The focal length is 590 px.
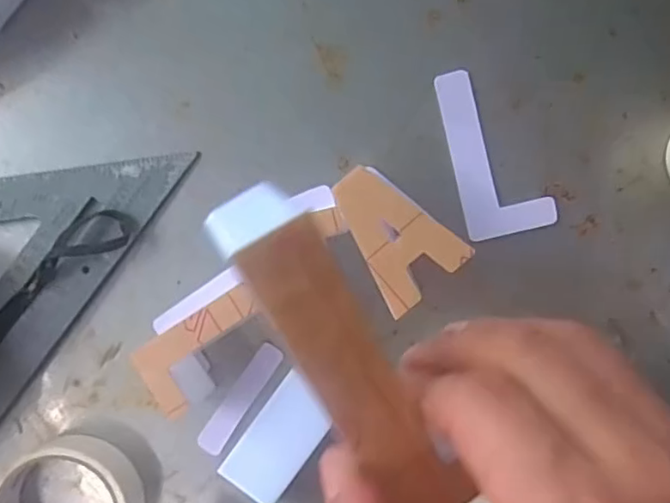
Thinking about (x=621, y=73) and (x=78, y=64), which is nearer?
(x=621, y=73)

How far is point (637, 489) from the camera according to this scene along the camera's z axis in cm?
12.8

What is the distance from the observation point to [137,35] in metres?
0.40

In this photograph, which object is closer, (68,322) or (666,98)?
(666,98)

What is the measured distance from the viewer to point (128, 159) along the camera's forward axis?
406 mm

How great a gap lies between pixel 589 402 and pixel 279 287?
3.26 inches

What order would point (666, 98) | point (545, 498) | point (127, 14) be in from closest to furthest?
point (545, 498), point (666, 98), point (127, 14)

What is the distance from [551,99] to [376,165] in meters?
0.12

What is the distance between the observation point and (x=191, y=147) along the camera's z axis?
401mm

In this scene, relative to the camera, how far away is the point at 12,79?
0.42 m

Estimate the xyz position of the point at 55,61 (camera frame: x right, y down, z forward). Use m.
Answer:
(-0.184, -0.126, 0.413)

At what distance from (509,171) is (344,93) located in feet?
0.39

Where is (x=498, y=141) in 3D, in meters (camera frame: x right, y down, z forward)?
(0.106, -0.071, 0.372)

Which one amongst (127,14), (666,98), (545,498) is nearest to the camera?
(545,498)

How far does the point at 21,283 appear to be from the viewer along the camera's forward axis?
16.42 inches

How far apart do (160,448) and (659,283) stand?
348 mm

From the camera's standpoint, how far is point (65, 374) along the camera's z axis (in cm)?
41.9

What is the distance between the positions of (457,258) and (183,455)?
229mm

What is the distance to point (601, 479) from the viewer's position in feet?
0.43

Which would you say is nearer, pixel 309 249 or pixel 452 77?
pixel 309 249

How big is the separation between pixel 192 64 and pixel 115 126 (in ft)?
0.21

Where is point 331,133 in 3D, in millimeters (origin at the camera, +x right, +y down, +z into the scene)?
(-2, -78, 390)

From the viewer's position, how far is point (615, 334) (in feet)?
1.21
